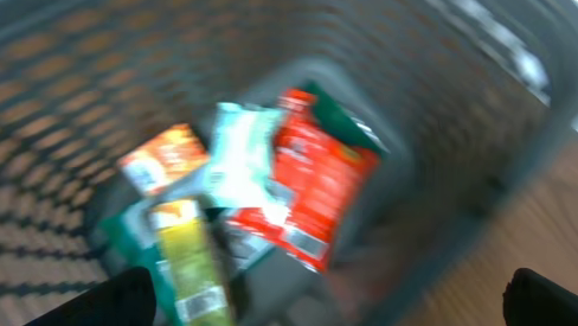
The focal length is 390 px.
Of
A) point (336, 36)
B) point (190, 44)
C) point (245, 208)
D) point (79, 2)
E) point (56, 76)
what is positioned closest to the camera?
point (79, 2)

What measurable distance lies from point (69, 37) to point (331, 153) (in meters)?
0.259

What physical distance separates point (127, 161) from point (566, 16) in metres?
0.413

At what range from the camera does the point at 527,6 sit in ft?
0.858

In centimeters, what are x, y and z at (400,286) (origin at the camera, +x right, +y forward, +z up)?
(5.6, 19.0, -6.2)

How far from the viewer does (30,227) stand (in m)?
0.346

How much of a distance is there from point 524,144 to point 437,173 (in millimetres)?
185

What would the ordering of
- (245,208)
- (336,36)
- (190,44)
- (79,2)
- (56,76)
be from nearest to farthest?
(79,2) → (56,76) → (190,44) → (245,208) → (336,36)

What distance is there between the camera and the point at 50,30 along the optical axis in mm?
273

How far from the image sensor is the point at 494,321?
1.438ft

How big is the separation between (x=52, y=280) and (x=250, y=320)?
181 millimetres

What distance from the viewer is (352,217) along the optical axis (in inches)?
17.43

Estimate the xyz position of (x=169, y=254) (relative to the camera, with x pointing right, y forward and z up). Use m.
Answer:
(-0.109, 0.371, -0.084)

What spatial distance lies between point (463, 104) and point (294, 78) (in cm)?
22.6

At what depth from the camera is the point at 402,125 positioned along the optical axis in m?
0.468

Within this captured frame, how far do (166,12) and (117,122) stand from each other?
122mm

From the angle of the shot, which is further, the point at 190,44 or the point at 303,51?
the point at 303,51

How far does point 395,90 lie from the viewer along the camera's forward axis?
1.445 feet

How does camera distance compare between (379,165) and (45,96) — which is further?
(379,165)

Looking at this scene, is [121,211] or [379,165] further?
[379,165]

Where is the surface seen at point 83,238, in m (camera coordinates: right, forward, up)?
(-0.209, 0.417, -0.077)

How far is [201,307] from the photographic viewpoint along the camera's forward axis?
0.359 metres

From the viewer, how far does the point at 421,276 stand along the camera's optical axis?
7.52 inches
